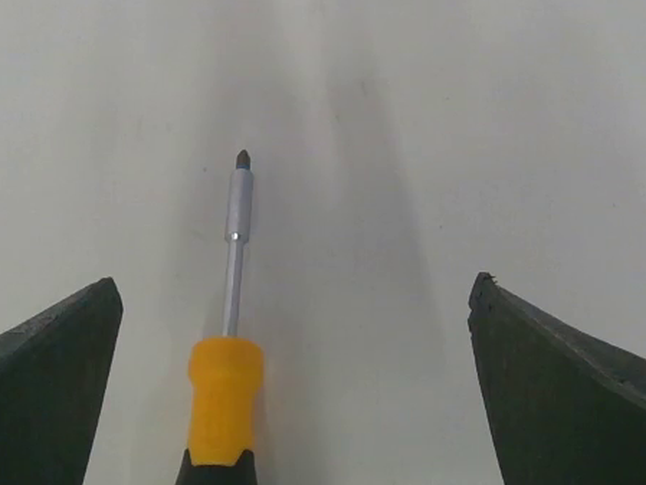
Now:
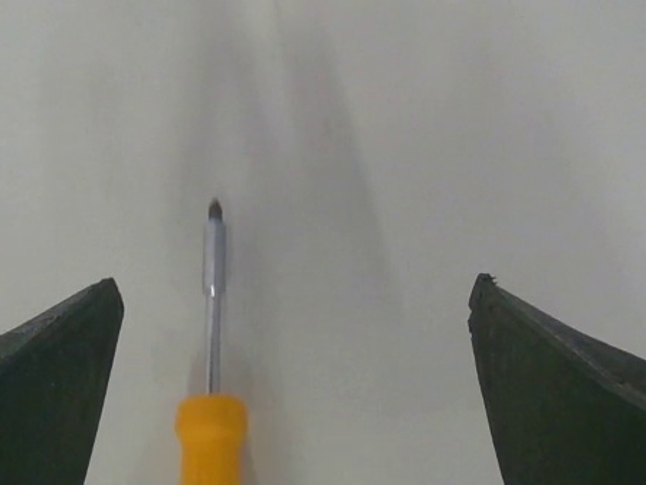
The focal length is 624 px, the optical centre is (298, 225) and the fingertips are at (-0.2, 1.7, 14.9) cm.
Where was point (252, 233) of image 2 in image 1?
[280, 205]
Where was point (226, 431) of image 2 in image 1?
[241, 375]
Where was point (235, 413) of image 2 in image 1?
[251, 358]
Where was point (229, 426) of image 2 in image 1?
[244, 371]
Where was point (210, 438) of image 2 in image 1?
[224, 381]
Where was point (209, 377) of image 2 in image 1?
[227, 319]
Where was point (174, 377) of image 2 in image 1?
[191, 320]
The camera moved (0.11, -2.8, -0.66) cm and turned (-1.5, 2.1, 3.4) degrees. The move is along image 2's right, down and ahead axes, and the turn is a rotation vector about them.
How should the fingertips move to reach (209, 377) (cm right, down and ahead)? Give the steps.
Match in image 1: (227, 319)
Lens distortion: small
Corrected for the turn = (227, 319) rotated by (1.5, -2.1, -3.4) degrees = (209, 307)
Shift in y = 307 - 377 = -70 px
Pixels from centre = 307 - 225 = 82 px
Depth = (focal length × move down - pixels from centre × move ahead) / shift = (624 × (-2.8) - 82 × (-0.66)) / (-70) = (-1747.2 - (-54.12)) / (-70) = -1693.08 / (-70) = 24.2 cm
Right of the camera = (x - centre x) × depth / focal length = (209 - 298) × 24.2 / 624 = -3.5 cm
Down from the camera = (y - centre y) × depth / focal length = (377 - 225) × 24.2 / 624 = 5.9 cm
From the fingertips = (right, down, depth) - fingertips = (-3.5, 5.9, 24.2) - (-0.2, 1.7, 14.9) = (-3.3, 4.2, 9.3) cm
Would the fingertips close on that exact spot? no
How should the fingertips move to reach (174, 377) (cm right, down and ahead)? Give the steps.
Match in image 1: (191, 320)
Lens distortion: small
Corrected for the turn = (191, 320) rotated by (1.5, -2.1, -3.4) degrees = (173, 311)
Shift in y = 311 - 377 = -66 px
Pixels from centre = 311 - 225 = 86 px
Depth = (focal length × move down - pixels from centre × move ahead) / shift = (624 × (-2.8) - 86 × (-0.66)) / (-66) = (-1747.2 - (-56.76)) / (-66) = -1690.44 / (-66) = 25.6 cm
Right of the camera = (x - centre x) × depth / focal length = (174 - 298) × 25.6 / 624 = -5.1 cm
Down from the camera = (y - centre y) × depth / focal length = (377 - 225) × 25.6 / 624 = 6.2 cm
From the fingertips = (right, down, depth) - fingertips = (-5.1, 6.2, 25.6) - (-0.2, 1.7, 14.9) = (-4.9, 4.5, 10.7) cm
Would the fingertips close on that exact spot? no
